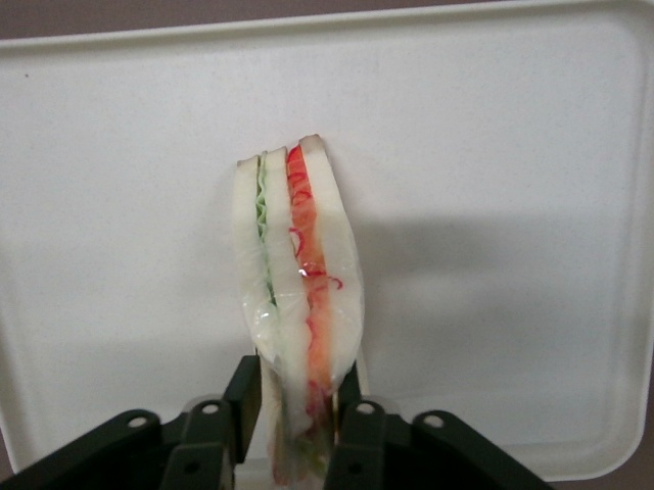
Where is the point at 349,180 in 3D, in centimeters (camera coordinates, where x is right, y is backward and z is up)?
(1.1, -21.1, 3.7)

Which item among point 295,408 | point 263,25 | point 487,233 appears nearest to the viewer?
point 295,408

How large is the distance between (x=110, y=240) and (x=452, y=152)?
191mm

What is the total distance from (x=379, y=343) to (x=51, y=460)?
6.56 inches

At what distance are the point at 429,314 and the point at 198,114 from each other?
0.545 feet

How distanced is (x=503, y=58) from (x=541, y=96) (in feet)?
0.090

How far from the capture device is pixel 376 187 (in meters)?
0.212

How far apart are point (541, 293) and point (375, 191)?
0.112m

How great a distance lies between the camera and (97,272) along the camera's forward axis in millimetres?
223

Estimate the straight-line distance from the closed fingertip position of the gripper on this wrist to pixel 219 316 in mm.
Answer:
84

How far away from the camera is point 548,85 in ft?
0.655

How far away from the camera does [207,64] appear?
198 mm

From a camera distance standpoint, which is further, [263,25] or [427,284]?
[427,284]

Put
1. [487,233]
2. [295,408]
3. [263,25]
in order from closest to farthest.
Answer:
[295,408]
[263,25]
[487,233]

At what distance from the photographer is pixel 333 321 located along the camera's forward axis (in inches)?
5.48

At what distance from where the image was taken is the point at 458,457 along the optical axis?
95 millimetres

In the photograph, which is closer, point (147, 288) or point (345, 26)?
point (345, 26)

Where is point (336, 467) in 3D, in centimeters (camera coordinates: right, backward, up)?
(0.2, -8.6, -4.7)

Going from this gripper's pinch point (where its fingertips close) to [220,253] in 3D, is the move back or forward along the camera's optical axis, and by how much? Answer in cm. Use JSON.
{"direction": "forward", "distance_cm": 5.7}

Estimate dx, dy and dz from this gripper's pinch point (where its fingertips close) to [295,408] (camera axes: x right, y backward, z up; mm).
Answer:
(1, 28, -2)

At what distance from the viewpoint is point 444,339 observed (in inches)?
9.08

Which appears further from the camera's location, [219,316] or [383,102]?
[219,316]

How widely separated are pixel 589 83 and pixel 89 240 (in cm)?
27.7

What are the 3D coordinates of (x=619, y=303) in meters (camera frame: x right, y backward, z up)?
(0.166, -0.225, -0.031)

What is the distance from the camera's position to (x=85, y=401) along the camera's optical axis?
0.241 metres

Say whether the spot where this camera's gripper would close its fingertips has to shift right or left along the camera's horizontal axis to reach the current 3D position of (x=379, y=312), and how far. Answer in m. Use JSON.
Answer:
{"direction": "right", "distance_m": 0.041}

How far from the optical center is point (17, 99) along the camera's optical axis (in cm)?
20.2
